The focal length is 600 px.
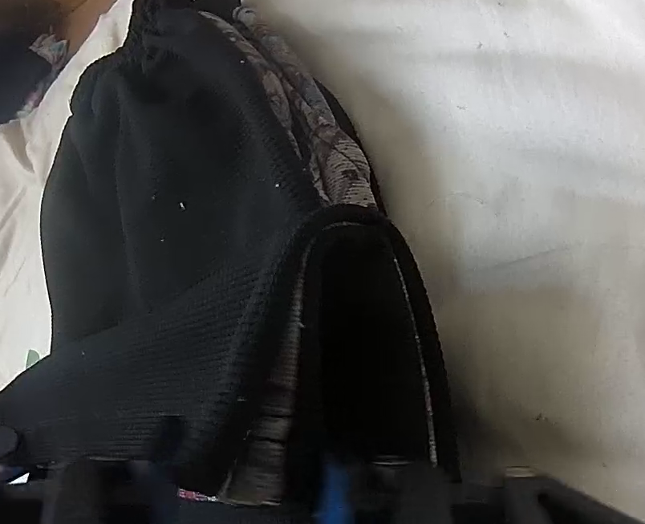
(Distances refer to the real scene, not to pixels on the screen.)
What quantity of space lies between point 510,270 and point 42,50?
66.2cm

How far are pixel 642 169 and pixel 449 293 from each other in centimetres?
6.9

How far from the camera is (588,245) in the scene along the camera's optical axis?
0.489 feet

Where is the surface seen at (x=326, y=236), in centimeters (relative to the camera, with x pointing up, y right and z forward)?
(0.6, 0.1, 13.2)

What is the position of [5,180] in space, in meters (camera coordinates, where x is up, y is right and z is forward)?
(0.087, -0.321, 0.548)

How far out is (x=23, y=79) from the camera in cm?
61.9

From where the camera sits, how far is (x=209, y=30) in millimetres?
239

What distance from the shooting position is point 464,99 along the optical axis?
188mm

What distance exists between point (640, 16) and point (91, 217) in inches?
10.76

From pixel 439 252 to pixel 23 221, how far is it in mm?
455

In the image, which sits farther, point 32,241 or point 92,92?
point 32,241

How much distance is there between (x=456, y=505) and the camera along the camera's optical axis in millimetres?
83

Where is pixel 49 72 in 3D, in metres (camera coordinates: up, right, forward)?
(0.223, -0.308, 0.614)

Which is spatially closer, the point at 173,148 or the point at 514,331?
the point at 514,331

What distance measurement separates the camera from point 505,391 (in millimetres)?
157

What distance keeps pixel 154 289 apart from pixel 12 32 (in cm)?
62.5

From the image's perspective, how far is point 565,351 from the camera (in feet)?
0.48

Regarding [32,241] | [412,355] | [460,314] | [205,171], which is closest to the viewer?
[412,355]

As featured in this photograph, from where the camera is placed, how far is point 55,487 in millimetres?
78

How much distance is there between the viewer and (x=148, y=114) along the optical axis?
25.6 cm

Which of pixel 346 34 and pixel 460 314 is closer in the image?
pixel 460 314

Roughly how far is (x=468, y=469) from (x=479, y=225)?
71mm

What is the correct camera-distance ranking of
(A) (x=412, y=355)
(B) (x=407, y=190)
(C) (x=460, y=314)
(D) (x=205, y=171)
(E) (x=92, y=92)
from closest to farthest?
(A) (x=412, y=355), (C) (x=460, y=314), (B) (x=407, y=190), (D) (x=205, y=171), (E) (x=92, y=92)
